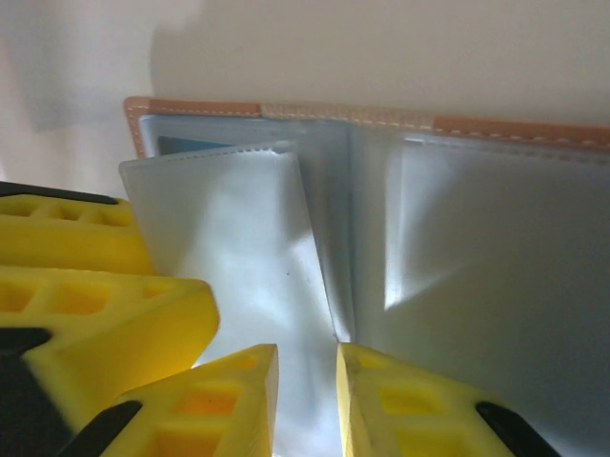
Give me the depth of the spot at (48, 229).
Answer: about 0.097 m
Give me the depth of the spot at (445, 394).
Answer: about 0.066 m
Give me the depth of the spot at (359, 108).
Answer: about 0.076 m
Give me the depth of the spot at (221, 62).
Answer: about 0.096 m
Give me the depth of the spot at (511, 397).
Answer: about 0.078 m
Give me the depth of the spot at (238, 51).
Answer: about 0.091 m
In this picture, how far from the camera is the spot at (452, 169)?
Answer: about 0.069 m
